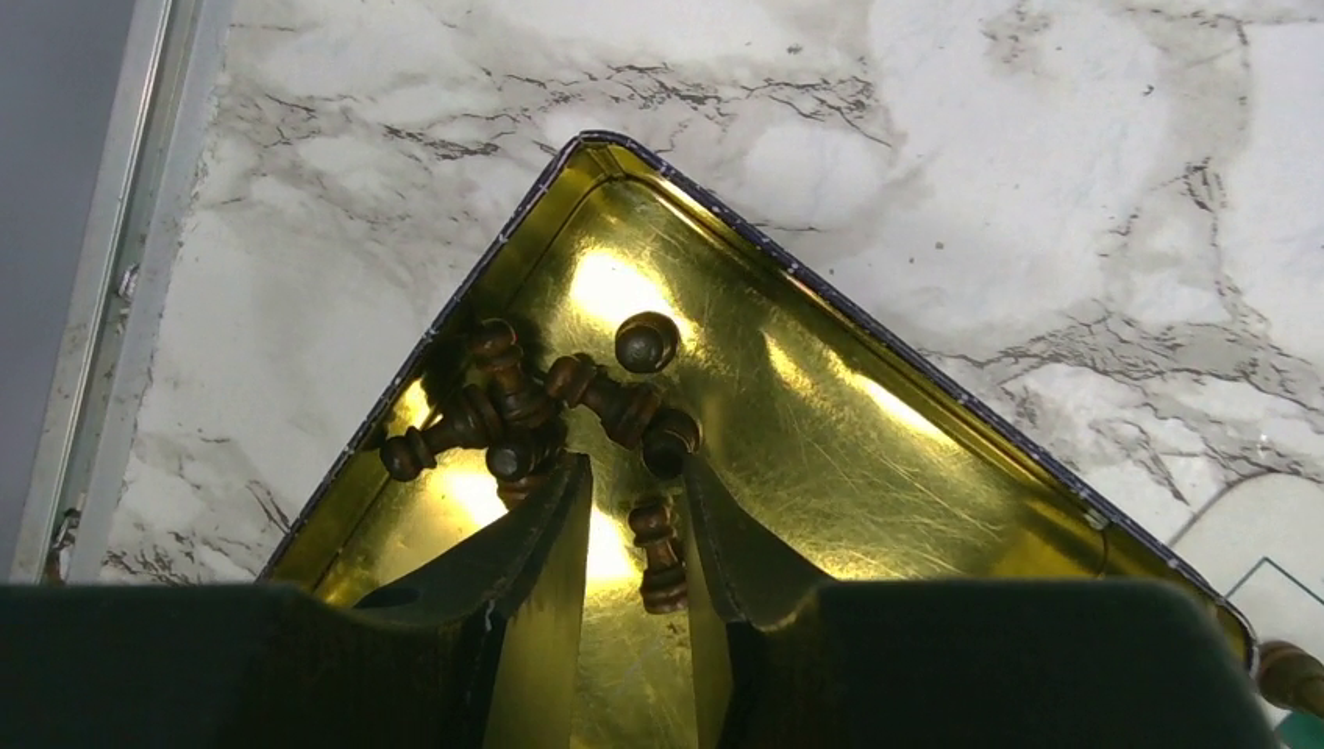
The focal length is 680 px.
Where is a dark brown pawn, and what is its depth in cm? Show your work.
Pixel: (622, 404)
Edge pixels: (548, 371), (648, 422)
Apparent span = √((648 - 548)² + (422 - 371)²) = 112 px
True span ≈ 2.8 cm
Distance from the camera = focal length × true span / apparent span = 680 × 2.8 / 112 = 17.0 cm
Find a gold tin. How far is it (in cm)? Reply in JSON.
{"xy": [862, 453], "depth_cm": 17.9}
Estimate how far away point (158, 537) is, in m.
0.197
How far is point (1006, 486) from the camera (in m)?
0.177
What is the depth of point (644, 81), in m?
0.172
